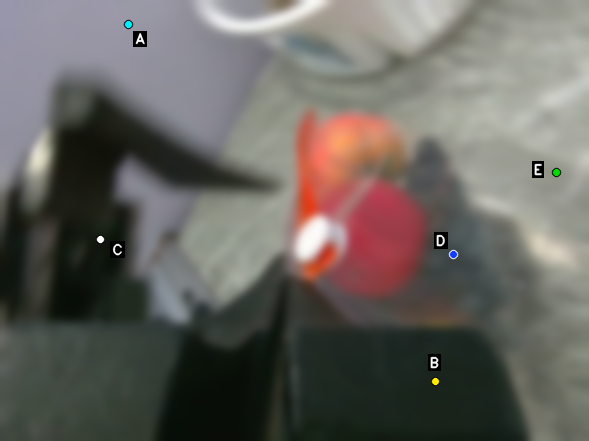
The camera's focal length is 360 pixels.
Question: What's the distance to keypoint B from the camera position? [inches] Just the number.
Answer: 1.2

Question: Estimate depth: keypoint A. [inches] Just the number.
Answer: 20.8

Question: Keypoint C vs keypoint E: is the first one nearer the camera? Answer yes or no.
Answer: Yes

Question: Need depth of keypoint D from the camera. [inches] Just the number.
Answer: 13.3

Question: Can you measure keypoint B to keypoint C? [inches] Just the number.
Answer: 7.7

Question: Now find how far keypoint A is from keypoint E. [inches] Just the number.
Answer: 22.8

